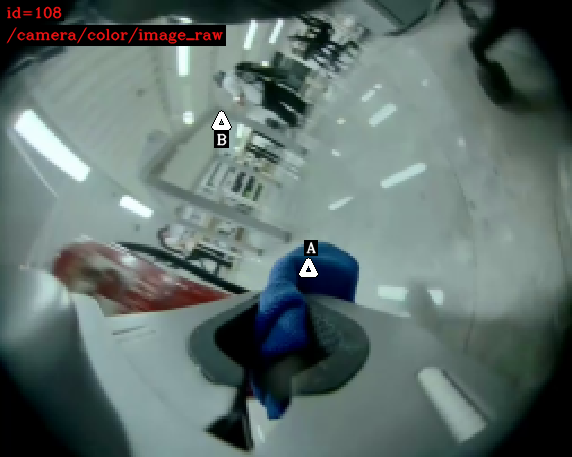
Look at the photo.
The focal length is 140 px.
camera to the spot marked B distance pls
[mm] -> The distance between the lens and the spot marked B is 815 millimetres.
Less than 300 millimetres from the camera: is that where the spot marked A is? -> yes
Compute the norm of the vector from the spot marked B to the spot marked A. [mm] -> From the spot marked B to the spot marked A it is 1217 millimetres.
